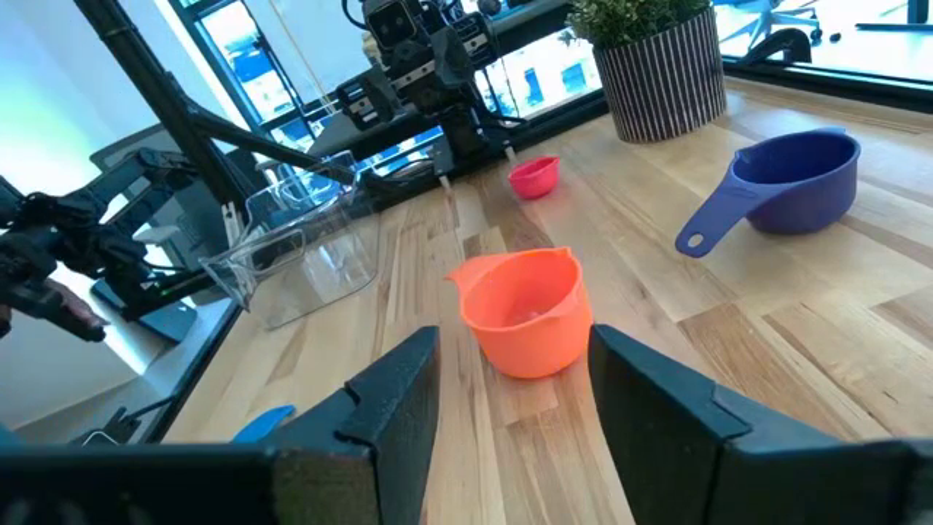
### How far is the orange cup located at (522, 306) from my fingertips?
0.251 m

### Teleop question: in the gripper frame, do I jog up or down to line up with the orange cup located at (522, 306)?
down

